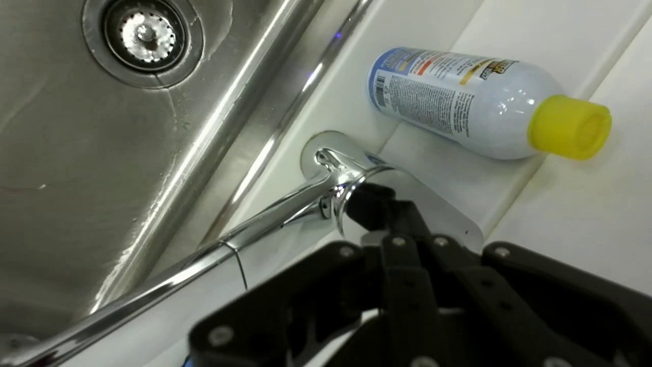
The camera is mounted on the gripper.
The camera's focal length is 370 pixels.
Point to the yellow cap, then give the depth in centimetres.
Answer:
[569, 127], 20.4 centimetres
